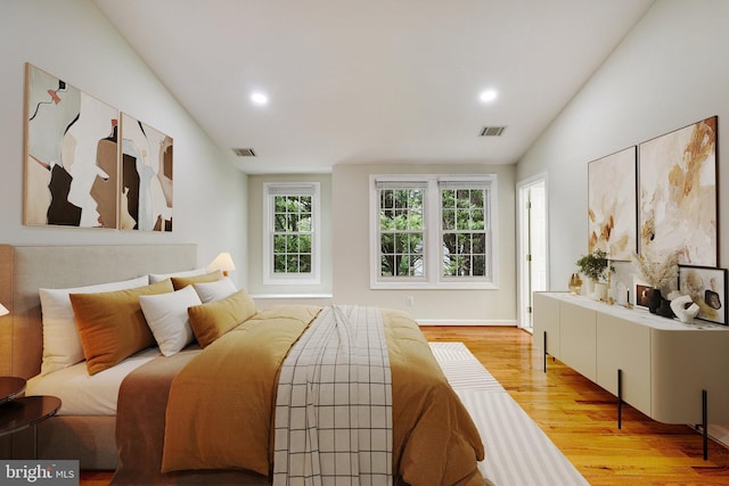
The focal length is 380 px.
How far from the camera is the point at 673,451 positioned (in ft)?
7.44

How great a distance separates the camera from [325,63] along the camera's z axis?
11.5 feet

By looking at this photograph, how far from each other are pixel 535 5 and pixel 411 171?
9.07 feet

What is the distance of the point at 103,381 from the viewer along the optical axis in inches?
77.3

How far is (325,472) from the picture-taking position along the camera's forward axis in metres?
1.70

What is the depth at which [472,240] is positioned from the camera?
551 centimetres

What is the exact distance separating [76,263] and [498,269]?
15.8 ft

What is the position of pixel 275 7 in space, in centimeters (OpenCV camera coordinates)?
(-68, -180, 292)

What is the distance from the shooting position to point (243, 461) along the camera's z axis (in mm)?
1709

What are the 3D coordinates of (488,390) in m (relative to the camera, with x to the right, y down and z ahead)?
(1.00, 1.20, 3.10)

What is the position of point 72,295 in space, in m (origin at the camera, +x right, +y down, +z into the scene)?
(-1.59, 0.28, 2.08)

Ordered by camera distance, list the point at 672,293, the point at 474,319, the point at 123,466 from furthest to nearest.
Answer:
the point at 474,319, the point at 672,293, the point at 123,466

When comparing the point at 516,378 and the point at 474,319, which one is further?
the point at 474,319

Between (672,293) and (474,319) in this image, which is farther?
(474,319)

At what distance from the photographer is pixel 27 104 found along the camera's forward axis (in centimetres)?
221

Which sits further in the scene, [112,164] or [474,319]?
[474,319]

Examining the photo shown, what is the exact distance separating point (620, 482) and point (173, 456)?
7.22 feet

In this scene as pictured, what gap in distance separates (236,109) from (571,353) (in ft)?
13.2

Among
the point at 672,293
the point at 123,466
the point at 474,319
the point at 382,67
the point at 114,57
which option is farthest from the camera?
the point at 474,319

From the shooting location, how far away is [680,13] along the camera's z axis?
260 centimetres

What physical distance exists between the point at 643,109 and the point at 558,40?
901 mm

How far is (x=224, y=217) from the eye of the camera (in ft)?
16.4

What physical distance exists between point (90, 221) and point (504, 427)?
3.14m
